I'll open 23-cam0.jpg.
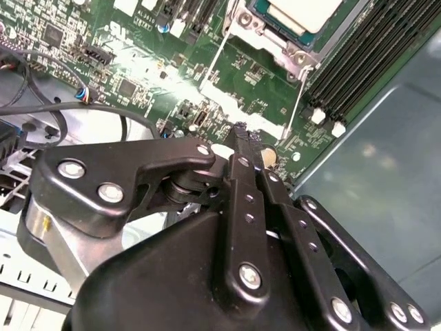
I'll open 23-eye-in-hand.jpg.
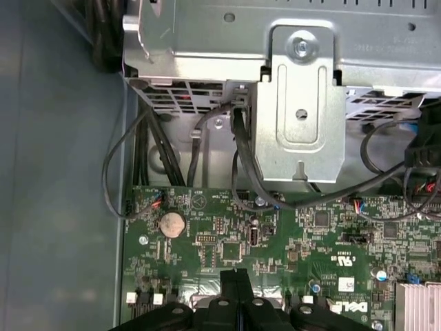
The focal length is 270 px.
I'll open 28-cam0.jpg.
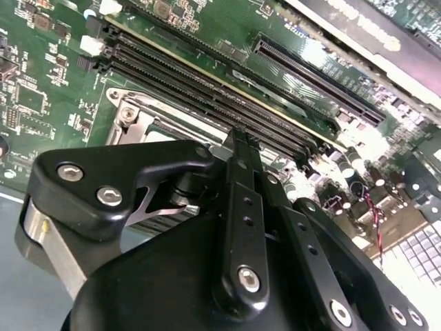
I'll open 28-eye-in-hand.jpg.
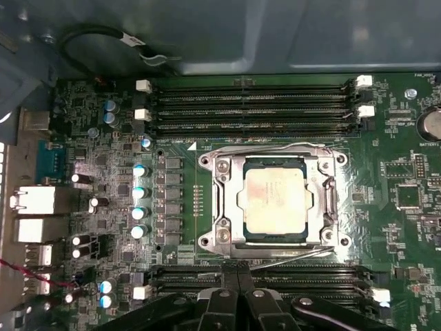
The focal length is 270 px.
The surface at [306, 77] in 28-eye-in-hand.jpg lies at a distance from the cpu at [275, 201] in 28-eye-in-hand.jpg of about 0.092 m.
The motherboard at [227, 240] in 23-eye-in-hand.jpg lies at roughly 0.224 m from the camera.
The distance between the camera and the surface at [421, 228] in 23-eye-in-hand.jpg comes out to 0.226 m.
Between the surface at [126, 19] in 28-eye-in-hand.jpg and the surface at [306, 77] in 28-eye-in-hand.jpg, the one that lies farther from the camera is the surface at [306, 77] in 28-eye-in-hand.jpg.
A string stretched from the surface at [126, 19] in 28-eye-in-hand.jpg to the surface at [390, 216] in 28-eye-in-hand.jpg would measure 0.203 m.
